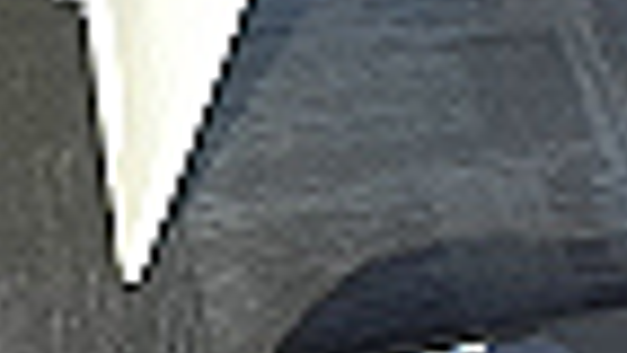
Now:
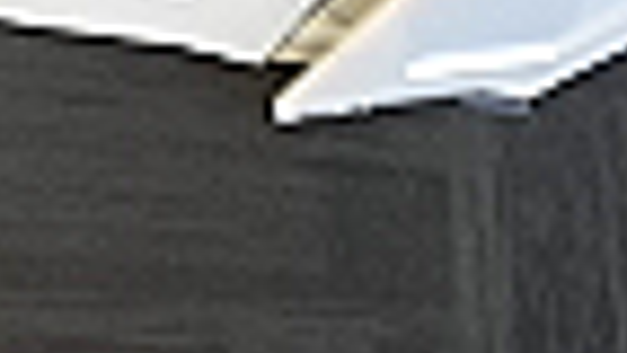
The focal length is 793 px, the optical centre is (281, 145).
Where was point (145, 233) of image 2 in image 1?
[338, 126]
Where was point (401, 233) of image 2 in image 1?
[533, 85]
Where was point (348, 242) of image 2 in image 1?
[494, 100]
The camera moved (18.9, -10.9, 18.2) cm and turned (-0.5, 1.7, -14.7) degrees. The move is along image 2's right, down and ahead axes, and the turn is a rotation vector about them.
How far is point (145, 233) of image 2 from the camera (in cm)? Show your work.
Same point in image 1: (338, 126)
Lens distortion: small
Corrected for the turn = (338, 126) rotated by (0.5, -1.7, 14.7) degrees = (318, 131)
Shift in x = 318 - 145 = 173 px
Pixels from centre = 318 - 281 = 37 px
Depth = (focal length * move right - pixels from centre * move ahead) / shift = (793 * 18.9 - 37 * 18.2) / 173 = (14987.7 - 673.4) / 173 = 14314.3 / 173 = 82.7 cm
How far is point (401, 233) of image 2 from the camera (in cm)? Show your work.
Same point in image 1: (533, 85)
Lens distortion: small
Corrected for the turn = (533, 85) rotated by (0.5, -1.7, 14.7) degrees = (515, 141)
Shift in x = 515 - 401 = 114 px
Pixels from centre = 515 - 281 = 234 px
Depth = (focal length * move right - pixels from centre * move ahead) / shift = (793 * 18.9 - 234 * 18.2) / 114 = (14987.7 - 4258.8) / 114 = 10728.9 / 114 = 94.1 cm
